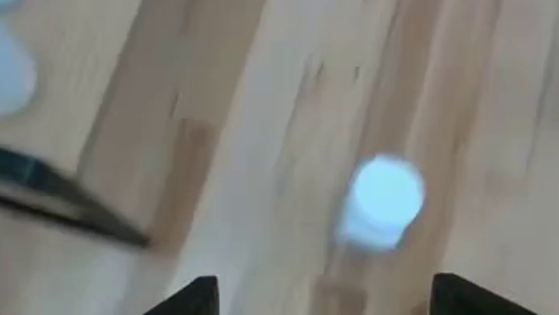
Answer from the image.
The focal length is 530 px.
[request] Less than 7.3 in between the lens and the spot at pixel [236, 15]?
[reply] nope
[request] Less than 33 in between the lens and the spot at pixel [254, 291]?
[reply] yep
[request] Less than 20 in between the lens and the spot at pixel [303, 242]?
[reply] yep
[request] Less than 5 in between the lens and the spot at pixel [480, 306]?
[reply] yep
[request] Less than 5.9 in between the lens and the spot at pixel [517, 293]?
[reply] nope
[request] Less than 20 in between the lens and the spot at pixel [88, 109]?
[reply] yep
